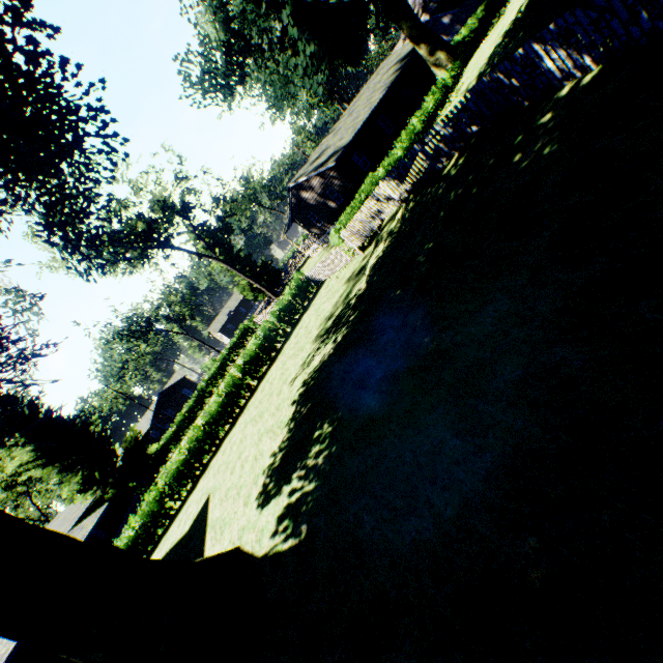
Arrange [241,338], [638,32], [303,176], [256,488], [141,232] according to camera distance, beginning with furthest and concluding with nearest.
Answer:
[241,338] → [141,232] → [303,176] → [256,488] → [638,32]

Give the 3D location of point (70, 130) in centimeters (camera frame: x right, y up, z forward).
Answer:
(-838, 648, 1066)

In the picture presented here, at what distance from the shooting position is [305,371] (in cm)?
1495

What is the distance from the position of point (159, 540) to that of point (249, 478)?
37.7 feet

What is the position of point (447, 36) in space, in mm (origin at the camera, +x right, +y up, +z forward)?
(15527, 39619, 44562)

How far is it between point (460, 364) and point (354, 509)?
3.49 meters

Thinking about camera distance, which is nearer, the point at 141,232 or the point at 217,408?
the point at 217,408

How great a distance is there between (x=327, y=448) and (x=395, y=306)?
181 inches

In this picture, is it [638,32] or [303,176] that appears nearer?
[638,32]

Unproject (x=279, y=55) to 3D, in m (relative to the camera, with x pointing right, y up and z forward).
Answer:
(-3.57, 18.83, 22.61)

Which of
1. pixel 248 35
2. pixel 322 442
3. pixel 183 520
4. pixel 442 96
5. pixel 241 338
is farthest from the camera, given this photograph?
pixel 241 338

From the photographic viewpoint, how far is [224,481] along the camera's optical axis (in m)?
15.2

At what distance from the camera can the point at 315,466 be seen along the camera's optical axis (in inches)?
347

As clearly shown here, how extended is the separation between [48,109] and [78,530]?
16798 mm

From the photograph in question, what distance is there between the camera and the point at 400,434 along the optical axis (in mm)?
6668

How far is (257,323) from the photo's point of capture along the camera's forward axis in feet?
150

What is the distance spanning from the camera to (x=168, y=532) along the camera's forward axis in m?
18.4

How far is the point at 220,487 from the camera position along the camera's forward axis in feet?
49.9

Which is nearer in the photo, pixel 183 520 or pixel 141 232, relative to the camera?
pixel 183 520

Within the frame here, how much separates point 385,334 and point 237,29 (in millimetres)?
23451

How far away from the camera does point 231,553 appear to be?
30.4 feet

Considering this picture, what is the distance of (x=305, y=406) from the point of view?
12227mm

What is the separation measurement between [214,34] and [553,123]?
23305 mm
